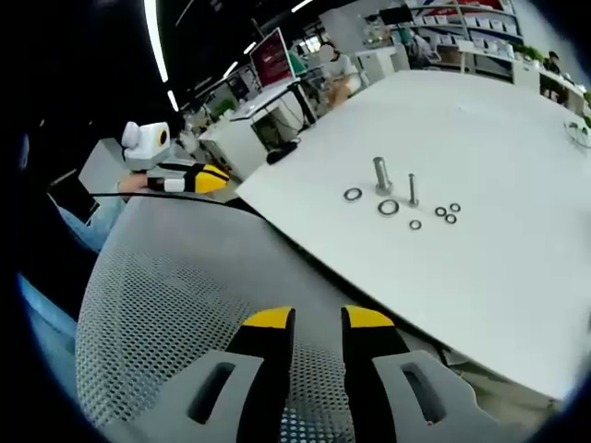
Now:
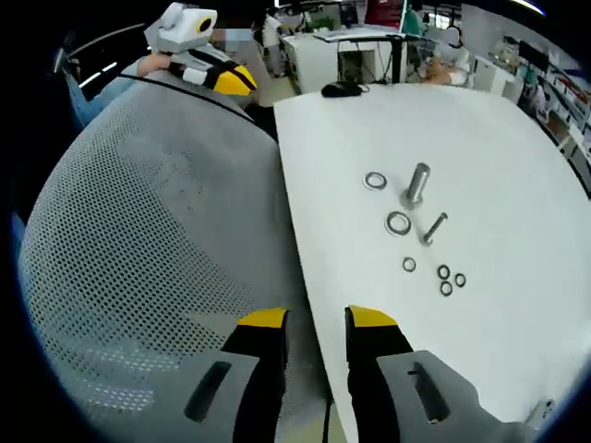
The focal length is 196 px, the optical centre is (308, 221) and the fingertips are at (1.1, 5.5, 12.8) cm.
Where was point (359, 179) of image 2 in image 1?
[340, 201]
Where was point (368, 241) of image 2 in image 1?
[377, 231]
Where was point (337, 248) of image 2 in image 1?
[360, 251]
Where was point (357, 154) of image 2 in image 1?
[327, 186]
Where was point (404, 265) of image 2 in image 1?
[412, 227]
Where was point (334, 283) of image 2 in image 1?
[373, 273]
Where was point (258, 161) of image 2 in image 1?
[257, 234]
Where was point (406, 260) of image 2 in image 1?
[411, 223]
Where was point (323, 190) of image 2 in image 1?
[321, 223]
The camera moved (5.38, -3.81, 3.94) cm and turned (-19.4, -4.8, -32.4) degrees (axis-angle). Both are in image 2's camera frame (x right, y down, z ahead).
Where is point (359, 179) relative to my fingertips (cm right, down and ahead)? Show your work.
In image 1: (340, 201)
Lens distortion: small
Corrected for the turn = (340, 201) rotated by (19.4, 4.8, 32.4) degrees = (386, 160)
Disparity in x = 386 − 359 = 27 px
Pixels from centre = 386 − 308 = 78 px
Depth = (focal length × move right − pixels from centre × move ahead) / disparity = (196 × 5.38 − 78 × 3.94) / 27 = (1054.48 − 307.32) / 27 = 747.16 / 27 = 27.7 cm
Right of the camera ≈ 7.6 cm
Down from the camera ≈ -6.2 cm
Offset = (right, down, depth) − fingertips = (7.6, -6.2, 27.7) − (1.1, 5.5, 12.8) = (6.5, -11.7, 14.9) cm
Is that point where the fingertips would close? no
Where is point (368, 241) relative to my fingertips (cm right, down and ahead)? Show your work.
In image 1: (377, 231)
Lens distortion: too large to triangulate
Depth ≈ 23.1 cm
Right of the camera ≈ 7.4 cm
Down from the camera ≈ 2.4 cm
Offset = (right, down, depth) − fingertips = (7.4, 2.4, 23.1) − (1.1, 5.5, 12.8) = (6.3, -3.1, 10.3) cm
Is that point where the fingertips would close? no
